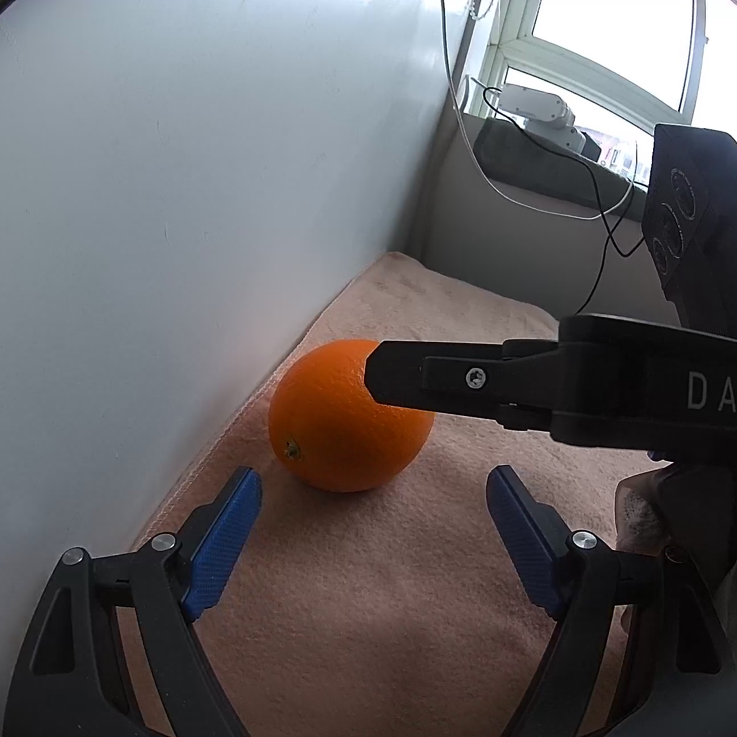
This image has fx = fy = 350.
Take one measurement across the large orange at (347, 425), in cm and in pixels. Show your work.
Real span ≈ 5.9 cm
Endpoints: (296, 361), (390, 479)
Apparent span = √((390 - 296)² + (479 - 361)²) = 151 px
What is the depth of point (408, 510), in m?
0.147
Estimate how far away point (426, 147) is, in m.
0.351
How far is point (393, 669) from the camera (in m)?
0.092
